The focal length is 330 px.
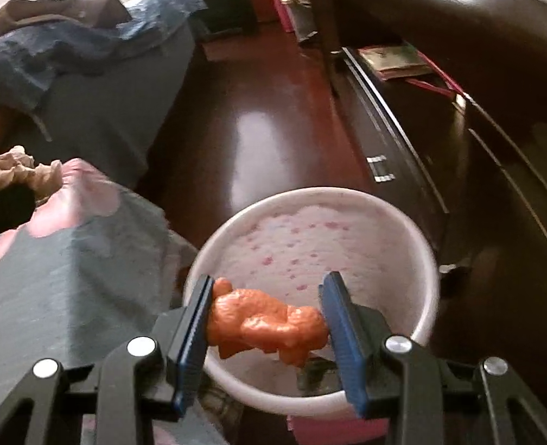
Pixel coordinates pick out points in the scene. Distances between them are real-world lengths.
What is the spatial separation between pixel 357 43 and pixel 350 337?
84.0cm

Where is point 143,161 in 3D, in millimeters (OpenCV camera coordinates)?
(-411, -189, 987)

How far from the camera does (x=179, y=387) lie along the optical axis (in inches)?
2.66

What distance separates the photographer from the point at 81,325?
0.674ft

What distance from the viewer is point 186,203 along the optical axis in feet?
3.71

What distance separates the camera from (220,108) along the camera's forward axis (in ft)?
5.08

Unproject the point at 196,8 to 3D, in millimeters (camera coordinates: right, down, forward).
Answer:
(-466, -1271, 1664)

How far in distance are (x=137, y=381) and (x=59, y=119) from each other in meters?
0.77

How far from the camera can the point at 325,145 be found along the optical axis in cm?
115.7

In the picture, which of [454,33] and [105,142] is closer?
[454,33]

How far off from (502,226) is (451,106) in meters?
0.37

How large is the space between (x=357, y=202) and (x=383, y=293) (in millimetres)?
138

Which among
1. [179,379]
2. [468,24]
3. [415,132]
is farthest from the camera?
[415,132]

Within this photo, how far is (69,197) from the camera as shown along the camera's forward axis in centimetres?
31.8

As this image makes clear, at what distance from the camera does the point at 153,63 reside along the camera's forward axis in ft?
3.75

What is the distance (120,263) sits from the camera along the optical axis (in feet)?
1.18

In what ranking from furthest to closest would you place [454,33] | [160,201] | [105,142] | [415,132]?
1. [160,201]
2. [105,142]
3. [415,132]
4. [454,33]

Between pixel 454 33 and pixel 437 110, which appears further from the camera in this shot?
pixel 437 110

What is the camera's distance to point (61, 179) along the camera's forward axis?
5.48 inches

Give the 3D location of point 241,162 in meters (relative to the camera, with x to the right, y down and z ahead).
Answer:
(-0.117, -0.219, 1.210)

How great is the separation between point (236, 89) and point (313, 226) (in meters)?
1.47

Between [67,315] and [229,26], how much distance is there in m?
2.65

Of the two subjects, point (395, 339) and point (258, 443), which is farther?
point (258, 443)
